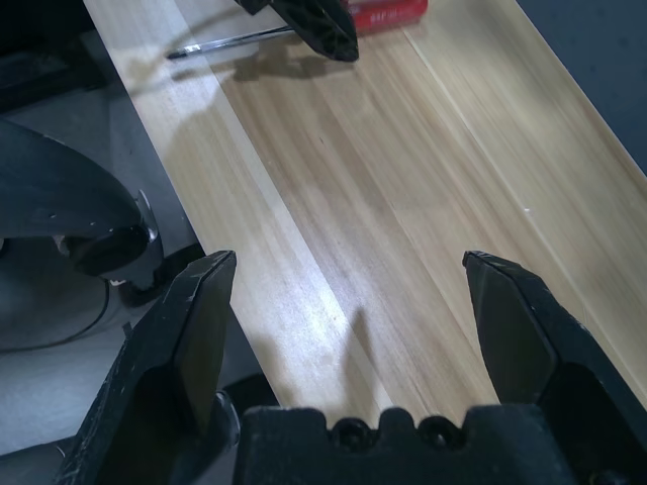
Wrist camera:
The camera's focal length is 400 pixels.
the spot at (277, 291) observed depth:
22.1 cm
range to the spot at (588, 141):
27.4 cm
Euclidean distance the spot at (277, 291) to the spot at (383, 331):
6.3 cm
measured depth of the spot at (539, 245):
24.7 cm
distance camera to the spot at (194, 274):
10.2 cm
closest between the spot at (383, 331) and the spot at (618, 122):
the spot at (383, 331)
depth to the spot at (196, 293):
9.5 cm
